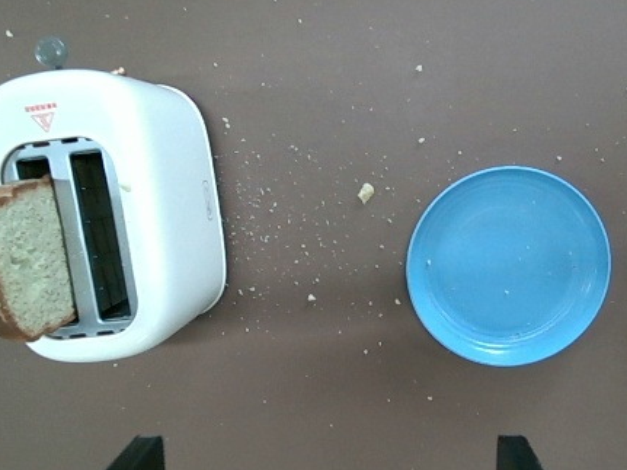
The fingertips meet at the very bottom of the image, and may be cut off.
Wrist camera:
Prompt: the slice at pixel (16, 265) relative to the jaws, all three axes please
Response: 22.4 cm to the left, 2.4 cm up and 20.9 cm forward

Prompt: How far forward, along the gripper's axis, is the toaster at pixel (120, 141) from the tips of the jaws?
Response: 25.2 cm

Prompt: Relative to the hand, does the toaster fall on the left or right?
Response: left

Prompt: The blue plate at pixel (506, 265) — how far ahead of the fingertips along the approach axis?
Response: 40.1 cm

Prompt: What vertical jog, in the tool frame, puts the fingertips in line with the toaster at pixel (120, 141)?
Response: 10.8 cm up

